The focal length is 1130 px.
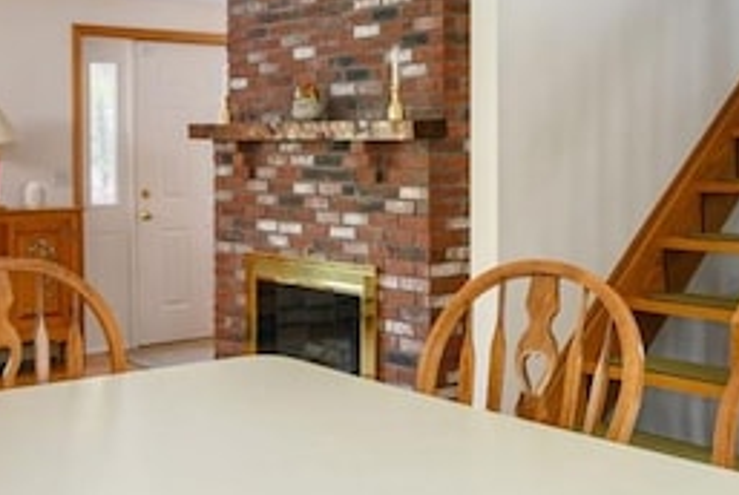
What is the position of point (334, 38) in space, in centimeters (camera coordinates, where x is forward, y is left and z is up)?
(515, 16, 96)

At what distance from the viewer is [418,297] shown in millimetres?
4648

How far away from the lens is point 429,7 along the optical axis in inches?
183

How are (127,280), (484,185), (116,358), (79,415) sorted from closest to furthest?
(79,415) < (116,358) < (484,185) < (127,280)

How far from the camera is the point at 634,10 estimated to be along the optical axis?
4.28 m

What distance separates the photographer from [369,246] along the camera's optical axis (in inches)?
192

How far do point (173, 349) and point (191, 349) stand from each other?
0.11m

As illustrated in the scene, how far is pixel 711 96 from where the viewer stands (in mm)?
4744

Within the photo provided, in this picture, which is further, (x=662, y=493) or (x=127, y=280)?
(x=127, y=280)

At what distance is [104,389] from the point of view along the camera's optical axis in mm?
2079

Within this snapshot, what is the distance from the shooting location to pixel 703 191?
4542 mm

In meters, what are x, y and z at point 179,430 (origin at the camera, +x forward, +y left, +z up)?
(1.79, 0.30, -0.28)

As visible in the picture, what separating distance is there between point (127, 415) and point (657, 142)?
3077 millimetres

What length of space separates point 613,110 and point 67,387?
2.69 meters

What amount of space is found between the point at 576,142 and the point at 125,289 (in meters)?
3.99

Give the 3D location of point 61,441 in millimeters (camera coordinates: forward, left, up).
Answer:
(1716, 458, -287)

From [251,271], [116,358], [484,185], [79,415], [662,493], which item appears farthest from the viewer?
[251,271]

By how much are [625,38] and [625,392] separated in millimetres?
2654

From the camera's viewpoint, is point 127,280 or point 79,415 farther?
point 127,280

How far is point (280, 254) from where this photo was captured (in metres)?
5.42

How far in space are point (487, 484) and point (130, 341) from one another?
6.04 metres

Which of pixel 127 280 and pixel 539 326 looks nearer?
pixel 539 326

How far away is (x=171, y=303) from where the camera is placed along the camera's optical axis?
748 cm
